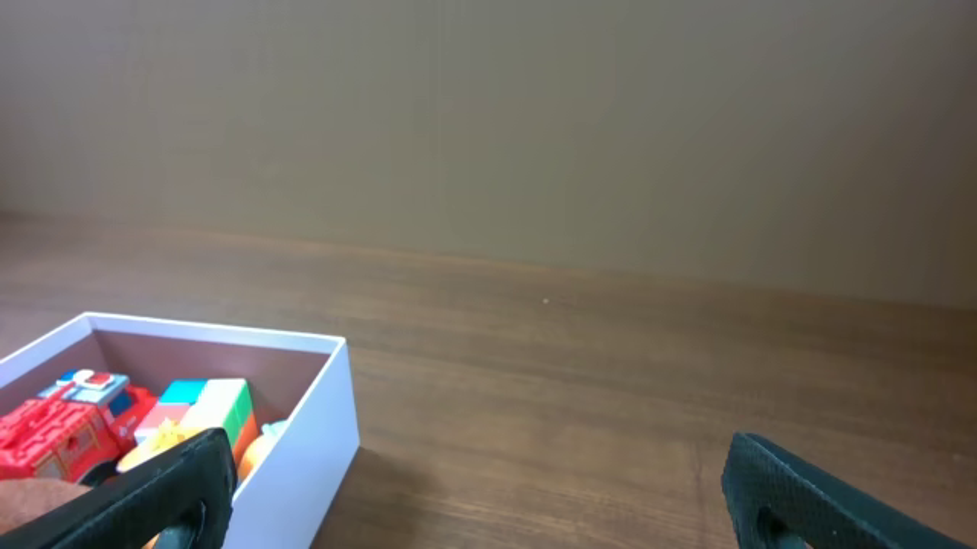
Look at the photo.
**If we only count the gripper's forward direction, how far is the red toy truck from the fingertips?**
Approx. 13.6 centimeters.

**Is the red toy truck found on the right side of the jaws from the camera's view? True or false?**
False.

